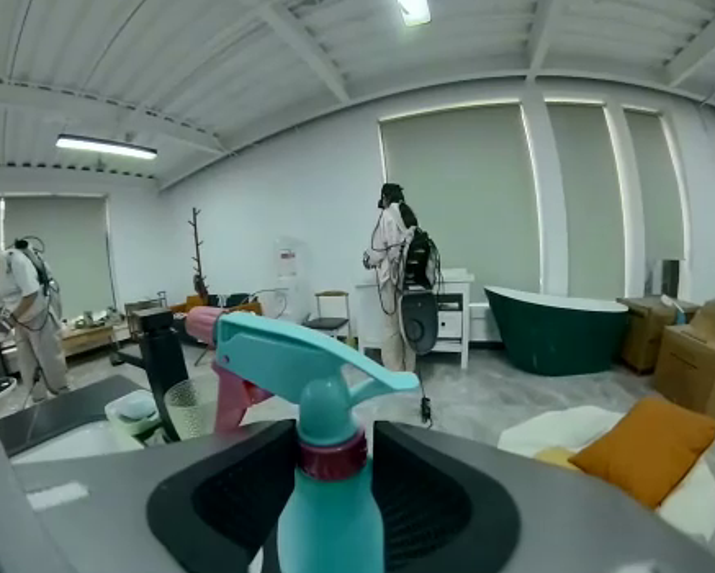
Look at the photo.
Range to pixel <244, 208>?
3.10 m
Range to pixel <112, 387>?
0.39 m
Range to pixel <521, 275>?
2.27 m
